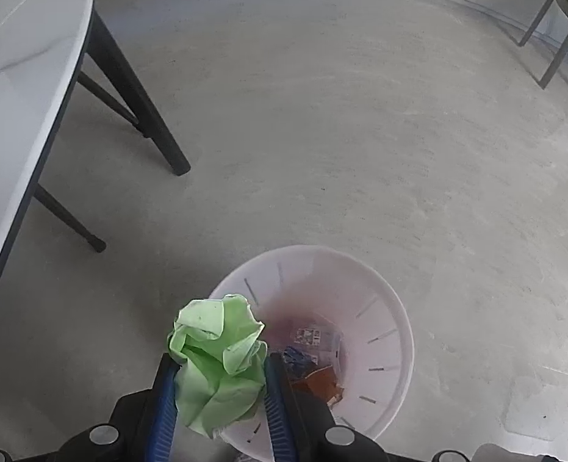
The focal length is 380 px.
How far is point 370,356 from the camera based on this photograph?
1.634ft

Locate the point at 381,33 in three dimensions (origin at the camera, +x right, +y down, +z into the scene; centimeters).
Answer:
(43.3, -82.2, 138.1)

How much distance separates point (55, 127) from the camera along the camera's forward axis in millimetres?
264

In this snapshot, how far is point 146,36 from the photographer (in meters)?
1.417

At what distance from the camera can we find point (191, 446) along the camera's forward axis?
31.45 inches

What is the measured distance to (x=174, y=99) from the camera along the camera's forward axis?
1.240 meters

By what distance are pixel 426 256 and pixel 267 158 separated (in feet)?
1.775

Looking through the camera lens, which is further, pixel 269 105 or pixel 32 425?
pixel 269 105

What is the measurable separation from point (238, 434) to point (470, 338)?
2.517ft

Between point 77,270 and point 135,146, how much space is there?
0.452 m

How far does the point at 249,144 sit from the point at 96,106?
638mm

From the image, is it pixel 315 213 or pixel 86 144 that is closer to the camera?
pixel 315 213

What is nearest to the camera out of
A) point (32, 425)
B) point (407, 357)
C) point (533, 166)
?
point (407, 357)

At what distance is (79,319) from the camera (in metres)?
0.922

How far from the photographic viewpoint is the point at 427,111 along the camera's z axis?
47.48 inches

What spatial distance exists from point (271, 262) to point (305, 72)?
103.8cm

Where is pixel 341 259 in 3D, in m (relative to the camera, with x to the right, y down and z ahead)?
(0.068, 0.032, 0.437)

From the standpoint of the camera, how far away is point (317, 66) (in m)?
1.292

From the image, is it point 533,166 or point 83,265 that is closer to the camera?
point 83,265

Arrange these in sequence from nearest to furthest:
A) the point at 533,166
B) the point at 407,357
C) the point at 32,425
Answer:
the point at 407,357, the point at 32,425, the point at 533,166

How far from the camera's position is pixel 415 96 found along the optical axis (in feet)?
4.046

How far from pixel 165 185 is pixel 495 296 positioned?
3.358 ft

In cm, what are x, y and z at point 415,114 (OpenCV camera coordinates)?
(45.9, -40.3, 120.0)
